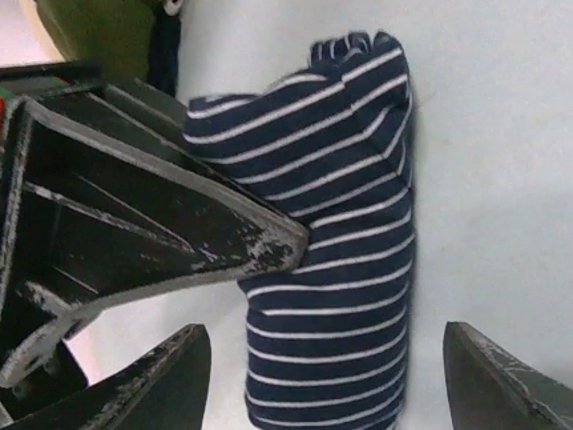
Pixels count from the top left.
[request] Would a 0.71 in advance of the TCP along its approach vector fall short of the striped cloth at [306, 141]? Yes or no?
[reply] yes
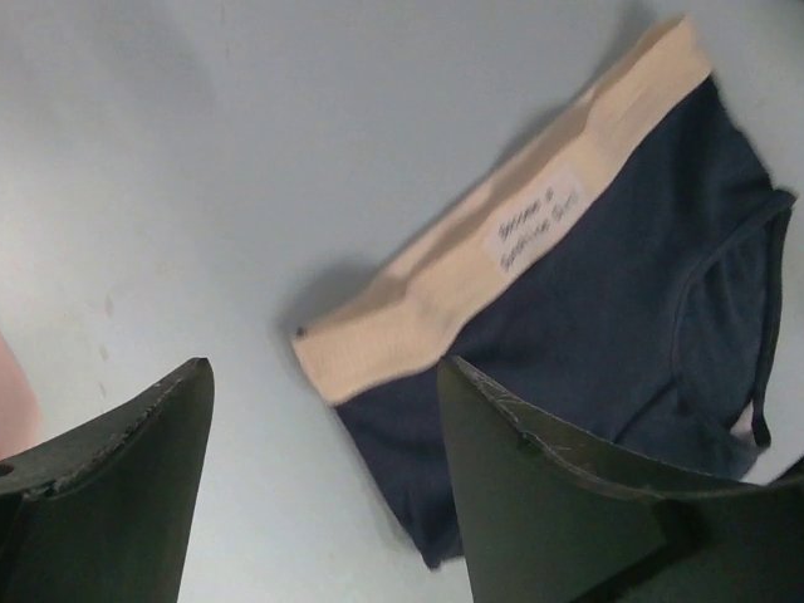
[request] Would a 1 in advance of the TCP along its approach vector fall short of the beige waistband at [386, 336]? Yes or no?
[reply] yes
